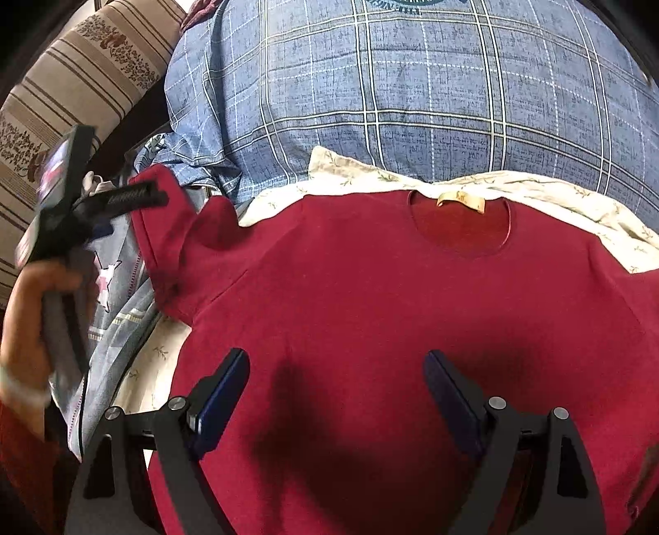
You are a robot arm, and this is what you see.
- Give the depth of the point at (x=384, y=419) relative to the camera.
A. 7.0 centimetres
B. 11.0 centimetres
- B.
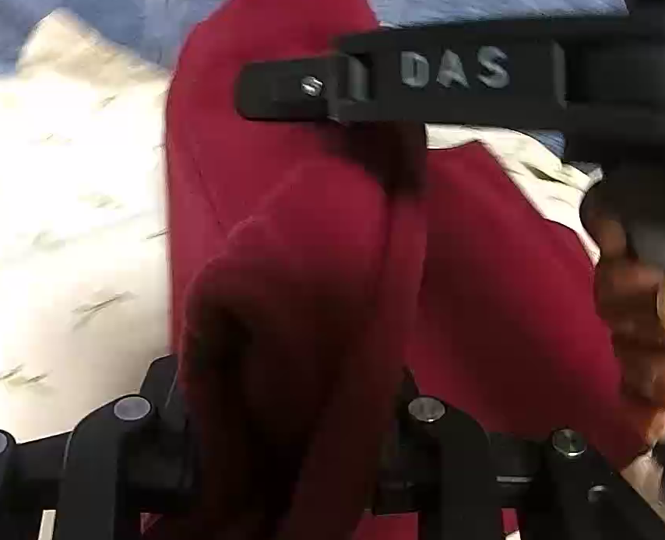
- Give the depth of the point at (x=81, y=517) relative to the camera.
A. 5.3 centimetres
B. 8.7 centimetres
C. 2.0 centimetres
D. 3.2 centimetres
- A.
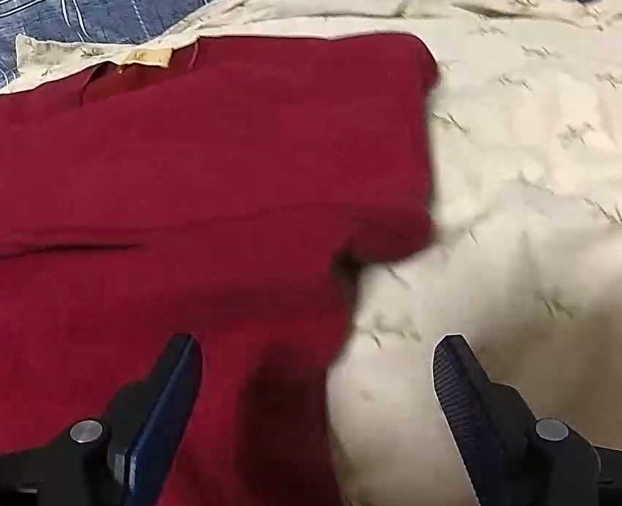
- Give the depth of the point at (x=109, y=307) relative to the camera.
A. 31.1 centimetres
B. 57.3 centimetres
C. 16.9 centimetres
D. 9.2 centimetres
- C.
